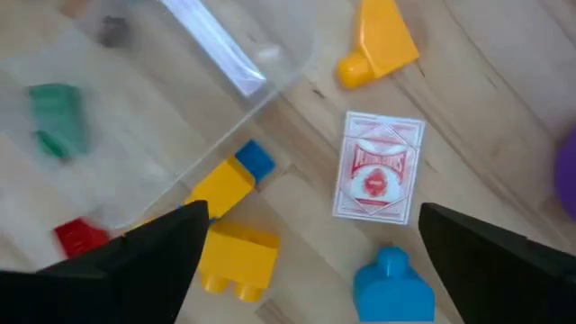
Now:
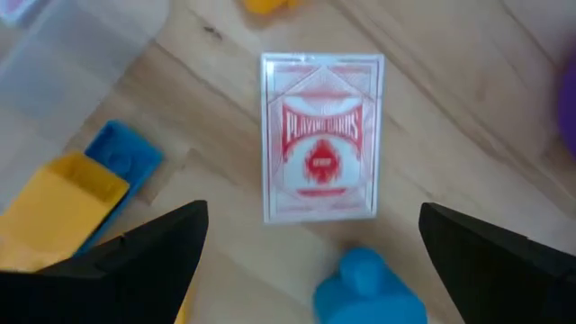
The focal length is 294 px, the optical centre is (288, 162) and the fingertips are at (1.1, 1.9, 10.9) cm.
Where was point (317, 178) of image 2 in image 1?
[371, 192]
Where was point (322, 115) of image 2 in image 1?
[380, 153]
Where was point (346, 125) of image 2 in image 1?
[395, 162]
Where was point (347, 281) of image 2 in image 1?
[380, 268]
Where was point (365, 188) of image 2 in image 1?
[402, 204]
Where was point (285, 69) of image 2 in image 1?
[360, 122]
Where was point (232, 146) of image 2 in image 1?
[318, 164]
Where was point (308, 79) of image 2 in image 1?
[374, 130]
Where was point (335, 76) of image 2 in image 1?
[391, 130]
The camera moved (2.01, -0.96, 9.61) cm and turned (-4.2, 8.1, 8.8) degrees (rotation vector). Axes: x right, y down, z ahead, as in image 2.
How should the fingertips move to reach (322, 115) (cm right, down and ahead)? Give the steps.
Match in image 1: (380, 153)
Lens distortion: small
Corrected for the turn = (380, 153) rotated by (4.2, -8.1, -8.8) degrees = (333, 122)
Parallax in x = 333 - 322 = 11 px
Pixels from centre = 333 - 288 = 45 px
Depth = (focal length × move right - pixels from centre × move ahead) / parallax = (294 × 2.01 - 45 × 9.61) / 11 = (590.94 - 432.45) / 11 = 158.49 / 11 = 14.4 cm
Right of the camera = (x - centre x) × depth / focal length = (322 - 288) × 14.4 / 294 = 1.7 cm
Down from the camera = (y - centre y) × depth / focal length = (115 - 162) × 14.4 / 294 = -2.3 cm
From the fingertips = (right, down, depth) - fingertips = (1.7, -2.3, 14.4) - (1.1, 1.9, 10.9) = (0.6, -4.2, 3.5) cm
Between the fingers? no
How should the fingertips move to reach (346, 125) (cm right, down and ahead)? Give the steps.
Match in image 1: (395, 162)
Lens distortion: small
Corrected for the turn = (395, 162) rotated by (4.2, -8.1, -8.8) degrees = (348, 128)
Parallax in y = 128 - 125 = 3 px, too small to triangulate
Estimated depth ≈ 15.5 cm
Right of the camera = (x - centre x) × depth / focal length = (346 - 288) × 15.5 / 294 = 3.1 cm
Down from the camera = (y - centre y) × depth / focal length = (125 - 162) × 15.5 / 294 = -2.0 cm
From the fingertips = (right, down, depth) - fingertips = (3.1, -2.0, 15.5) - (1.1, 1.9, 10.9) = (2.0, -3.9, 4.6) cm
Between the fingers? no
